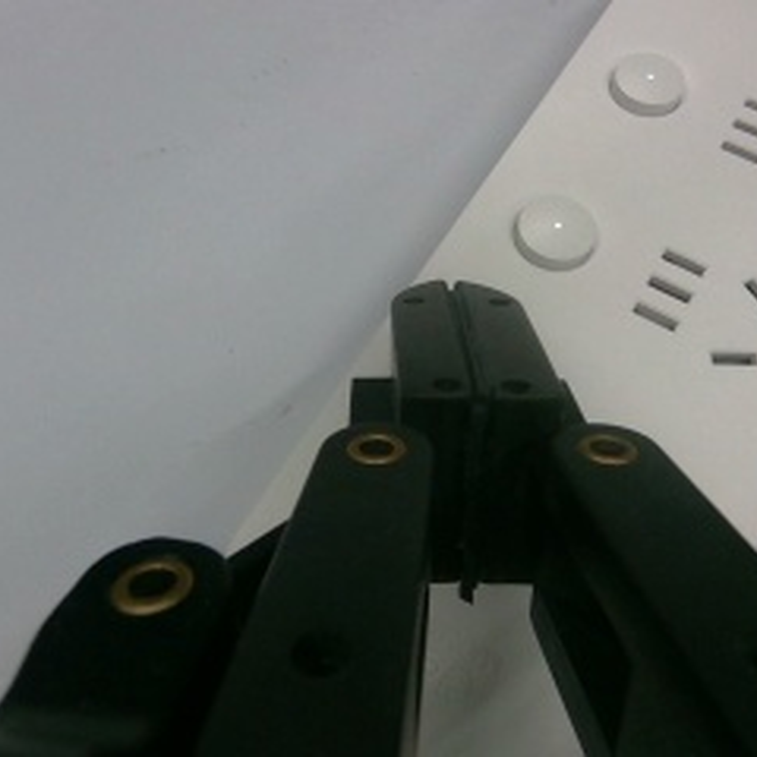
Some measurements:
Operator: Quick one: depth of the round button at 648,86? Measure in meters.
Robot: The round button at 648,86 sits about 0.137 metres away.
Operator: Would you mind estimating how wide the round button at 648,86 is? Measure in meters.
Robot: Close to 0.015 metres.
